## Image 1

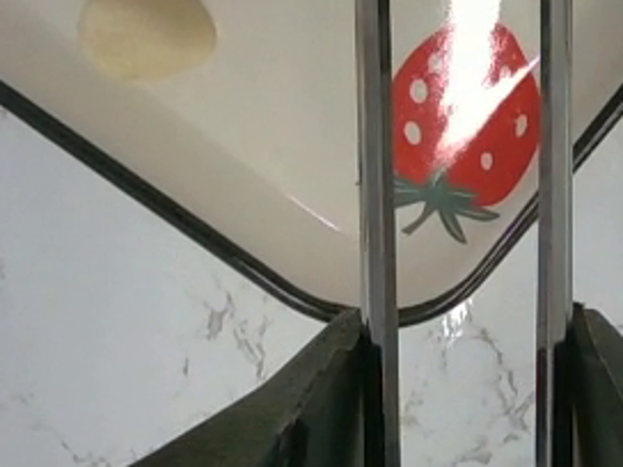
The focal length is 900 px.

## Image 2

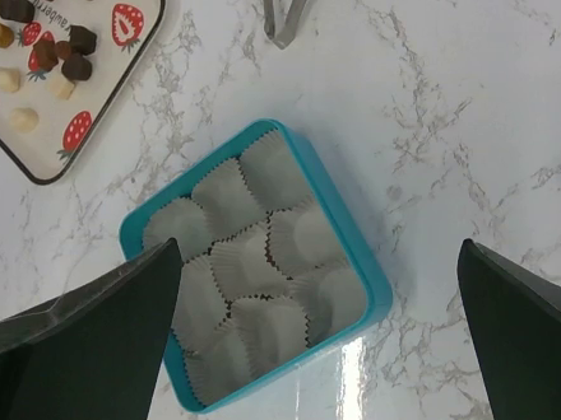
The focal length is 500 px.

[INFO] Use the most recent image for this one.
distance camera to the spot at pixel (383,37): 43 cm
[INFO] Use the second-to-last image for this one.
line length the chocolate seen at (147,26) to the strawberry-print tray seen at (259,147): 4 cm
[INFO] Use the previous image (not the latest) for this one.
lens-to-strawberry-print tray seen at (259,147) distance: 27 cm
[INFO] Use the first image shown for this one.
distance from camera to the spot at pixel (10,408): 35 cm
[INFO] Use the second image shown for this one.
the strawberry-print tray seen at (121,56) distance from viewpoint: 57 cm
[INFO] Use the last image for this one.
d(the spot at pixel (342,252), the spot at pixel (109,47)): 37 cm
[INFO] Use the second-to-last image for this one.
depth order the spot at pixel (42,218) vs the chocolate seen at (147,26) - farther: the spot at pixel (42,218)
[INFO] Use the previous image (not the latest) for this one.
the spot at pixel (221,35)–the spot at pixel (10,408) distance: 17 cm
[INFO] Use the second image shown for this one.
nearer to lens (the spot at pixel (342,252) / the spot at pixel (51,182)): the spot at pixel (342,252)
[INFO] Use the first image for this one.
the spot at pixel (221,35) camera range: 26 cm
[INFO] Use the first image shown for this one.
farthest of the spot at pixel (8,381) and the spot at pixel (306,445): the spot at pixel (8,381)
